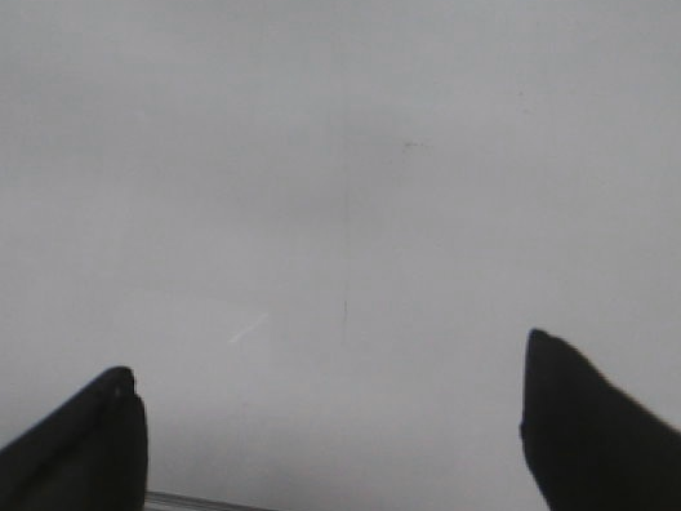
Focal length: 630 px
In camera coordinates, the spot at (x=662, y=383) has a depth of 35.5 cm.
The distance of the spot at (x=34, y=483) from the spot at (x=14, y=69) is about 28.1 cm.
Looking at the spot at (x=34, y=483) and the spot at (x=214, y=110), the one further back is the spot at (x=214, y=110).
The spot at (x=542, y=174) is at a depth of 31.1 cm.
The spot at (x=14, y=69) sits 30.2 cm from the camera.
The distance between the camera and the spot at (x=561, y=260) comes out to 32.9 cm.
